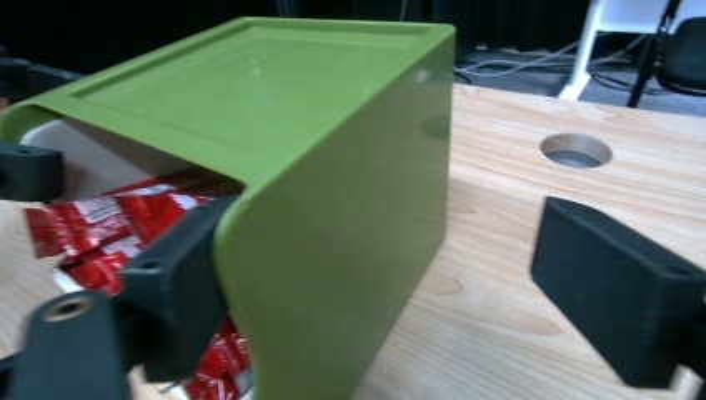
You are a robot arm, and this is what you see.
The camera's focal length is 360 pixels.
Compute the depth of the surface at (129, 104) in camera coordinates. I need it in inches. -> 5.5 in
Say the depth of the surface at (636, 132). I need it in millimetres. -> 295 mm
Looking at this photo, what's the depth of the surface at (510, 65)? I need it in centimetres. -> 187.1 cm
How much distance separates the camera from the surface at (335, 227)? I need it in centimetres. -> 11.2 cm
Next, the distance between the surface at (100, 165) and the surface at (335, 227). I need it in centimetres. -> 12.4 cm
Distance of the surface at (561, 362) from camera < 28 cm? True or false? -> true
